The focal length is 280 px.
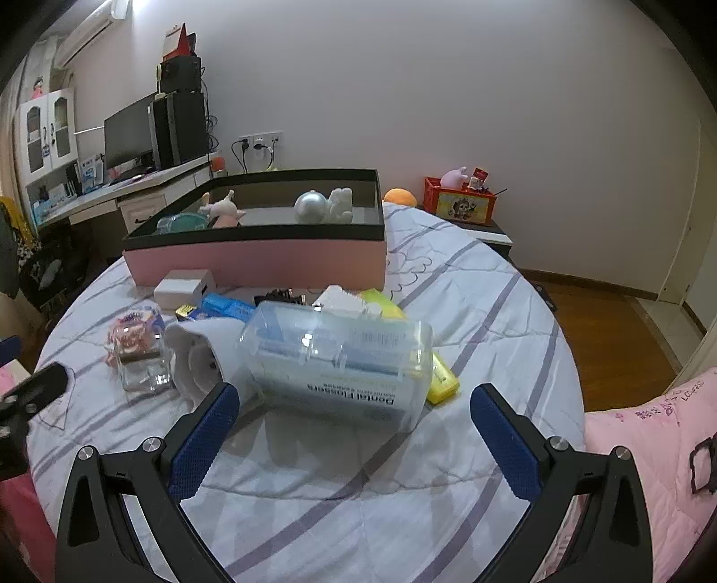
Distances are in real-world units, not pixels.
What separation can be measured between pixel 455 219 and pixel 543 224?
2.294ft

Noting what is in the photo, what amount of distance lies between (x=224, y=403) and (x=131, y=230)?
1315 mm

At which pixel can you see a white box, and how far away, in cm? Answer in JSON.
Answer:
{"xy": [184, 287], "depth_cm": 20.5}

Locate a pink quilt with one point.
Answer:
(650, 431)

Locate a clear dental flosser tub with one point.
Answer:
(341, 359)

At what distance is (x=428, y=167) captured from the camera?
1.219 meters

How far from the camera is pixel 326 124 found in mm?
1117

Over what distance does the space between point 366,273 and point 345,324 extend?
11.2cm

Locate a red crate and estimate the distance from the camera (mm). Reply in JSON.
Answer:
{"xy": [462, 202], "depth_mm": 1117}

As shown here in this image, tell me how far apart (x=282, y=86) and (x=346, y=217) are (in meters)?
1.236

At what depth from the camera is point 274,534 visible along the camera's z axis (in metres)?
0.088

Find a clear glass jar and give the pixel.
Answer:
(141, 363)

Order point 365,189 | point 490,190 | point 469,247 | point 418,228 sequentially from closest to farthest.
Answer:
point 469,247, point 418,228, point 365,189, point 490,190

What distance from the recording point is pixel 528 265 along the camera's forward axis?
150.3 cm

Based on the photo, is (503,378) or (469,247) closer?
(503,378)

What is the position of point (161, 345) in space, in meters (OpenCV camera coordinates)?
(-0.133, 0.027, 0.158)

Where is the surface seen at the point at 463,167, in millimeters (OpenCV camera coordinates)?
(510, -647, 1087)

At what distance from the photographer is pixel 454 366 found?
6.54 inches

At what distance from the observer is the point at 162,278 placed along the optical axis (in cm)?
23.4

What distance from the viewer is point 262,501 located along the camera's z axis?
0.331 feet

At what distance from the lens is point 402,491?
0.351 ft

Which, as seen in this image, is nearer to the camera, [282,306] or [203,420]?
[203,420]

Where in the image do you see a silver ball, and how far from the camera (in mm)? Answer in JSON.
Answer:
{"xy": [310, 207], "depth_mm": 294}
